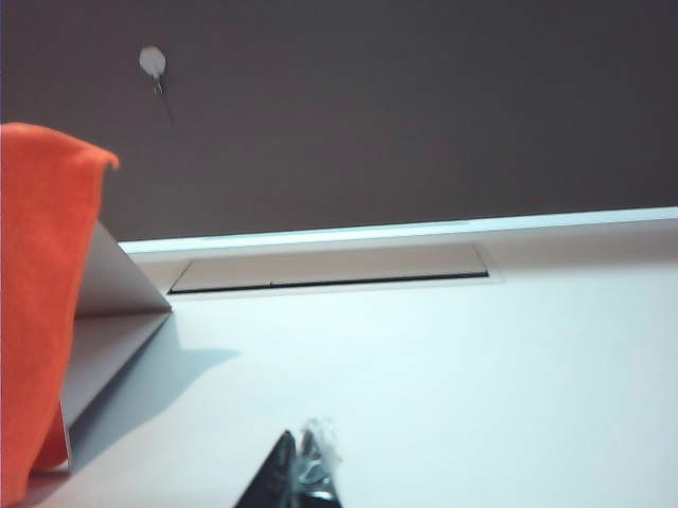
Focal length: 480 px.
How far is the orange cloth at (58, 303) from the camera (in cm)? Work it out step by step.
Real span ≈ 21.9 cm
Opposite edges: (58, 132), (58, 459)
Span in the image = 459 - 132 = 327 px
Distance = focal length · real span / span in the image = 480 · 21.9 / 327 = 32.1 cm
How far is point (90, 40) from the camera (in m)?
0.566
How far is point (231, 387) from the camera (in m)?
0.400
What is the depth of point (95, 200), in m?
0.314
